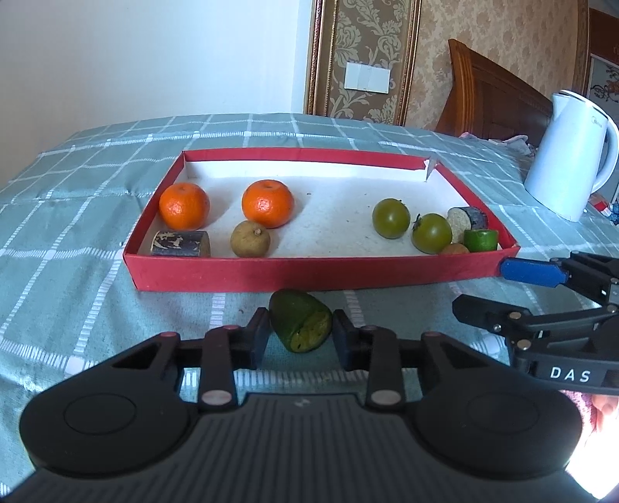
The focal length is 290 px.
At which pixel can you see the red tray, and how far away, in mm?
(310, 273), 179 mm

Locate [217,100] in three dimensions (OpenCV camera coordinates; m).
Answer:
(-0.252, -0.434, 0.767)

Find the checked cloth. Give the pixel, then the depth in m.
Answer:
[77,248], 0.204 m

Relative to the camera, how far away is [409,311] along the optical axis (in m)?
0.19

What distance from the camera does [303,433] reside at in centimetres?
4.9

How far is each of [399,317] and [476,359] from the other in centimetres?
10.9

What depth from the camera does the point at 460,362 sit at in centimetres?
7.9

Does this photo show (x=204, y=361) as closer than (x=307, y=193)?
Yes

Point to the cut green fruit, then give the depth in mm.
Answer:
(301, 326), 139 mm

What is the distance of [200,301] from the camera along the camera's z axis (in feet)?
0.59

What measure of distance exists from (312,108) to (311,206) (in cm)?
64.1

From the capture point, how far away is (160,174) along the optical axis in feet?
1.07

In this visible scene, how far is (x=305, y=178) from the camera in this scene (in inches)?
12.91

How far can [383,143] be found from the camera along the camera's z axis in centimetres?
49.6

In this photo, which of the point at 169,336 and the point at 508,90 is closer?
the point at 169,336

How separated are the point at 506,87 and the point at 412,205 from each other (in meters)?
1.37

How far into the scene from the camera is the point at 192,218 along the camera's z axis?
0.22m

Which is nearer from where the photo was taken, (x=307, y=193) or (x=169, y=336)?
(x=169, y=336)

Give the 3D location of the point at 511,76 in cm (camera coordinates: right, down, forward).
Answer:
(110.0, -88.1, 101.6)
